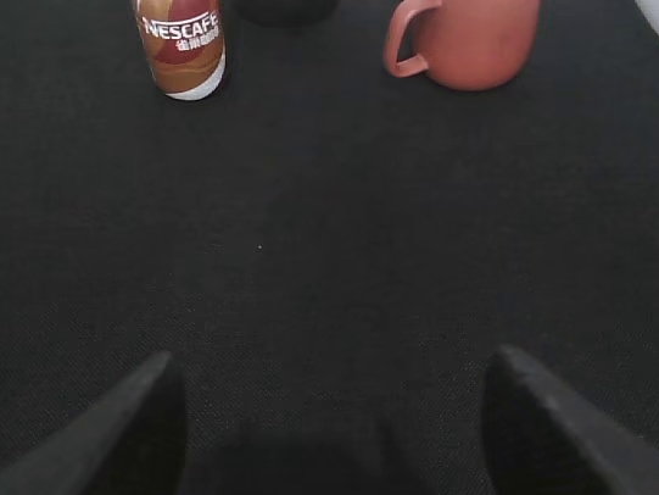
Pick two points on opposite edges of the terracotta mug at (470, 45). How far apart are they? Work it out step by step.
Actual span ≈ 9.4 cm
Edges: (385, 45), (531, 45)
Span in the image = 531 − 385 = 146 px
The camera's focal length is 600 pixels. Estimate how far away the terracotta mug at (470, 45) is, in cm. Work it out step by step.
Distance = focal length × actual span ÷ span in the image = 600 × 9.4 ÷ 146 = 38.6 cm
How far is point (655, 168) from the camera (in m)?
0.348
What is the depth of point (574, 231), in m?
0.321
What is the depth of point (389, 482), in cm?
24.6
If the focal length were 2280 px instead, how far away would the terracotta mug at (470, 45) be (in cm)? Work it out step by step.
Distance = focal length × actual span ÷ span in the image = 2280 × 9.4 ÷ 146 = 146.8 cm
